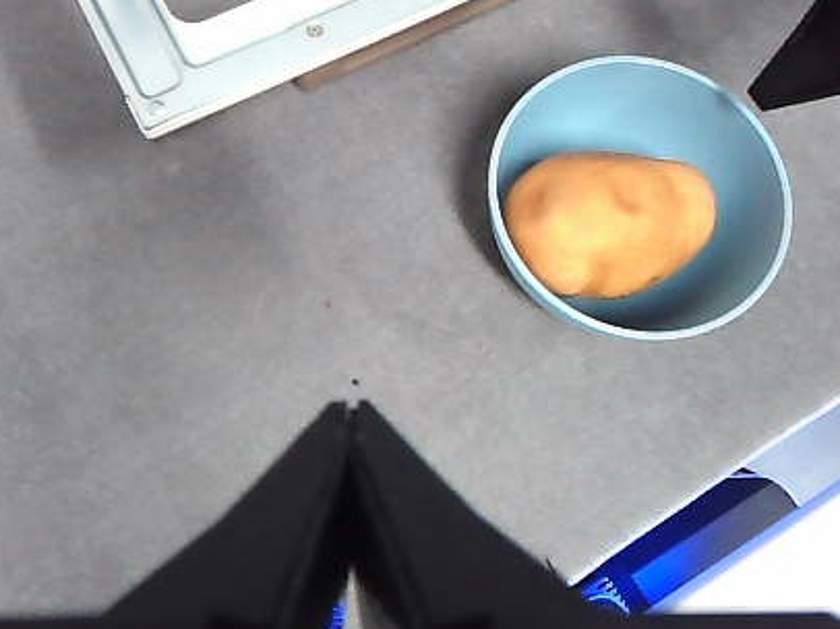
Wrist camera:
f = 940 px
Question: Distance, please: fingertips to the potato at x=603, y=222. Use centimetres.
Answer: 25.9 cm

Question: Please say if the blue bowl at x=638, y=106 is on the left or right of the tool.
Answer: Right

Question: Along the tool's pointing axis, how far past the tip is the blue bowl at x=638, y=106, in centimetres?
Answer: 29.9 cm

